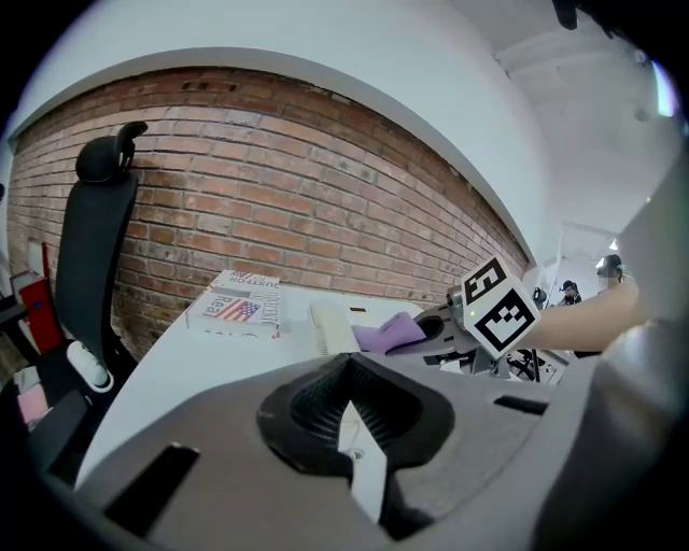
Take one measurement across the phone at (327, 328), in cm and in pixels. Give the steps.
Real span ≈ 5.4 cm
Opposite edges: (315, 331), (350, 323)
Span in the image = √((350 − 315)² + (331 − 323)²) = 36 px
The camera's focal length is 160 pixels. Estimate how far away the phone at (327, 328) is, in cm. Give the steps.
Distance = focal length × real span / span in the image = 160 × 5.4 / 36 = 24.0 cm
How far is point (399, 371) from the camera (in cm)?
7.6
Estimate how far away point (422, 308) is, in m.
0.83
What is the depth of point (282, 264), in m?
0.52
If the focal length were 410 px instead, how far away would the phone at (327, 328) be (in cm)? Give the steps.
Distance = focal length × real span / span in the image = 410 × 5.4 / 36 = 61.5 cm
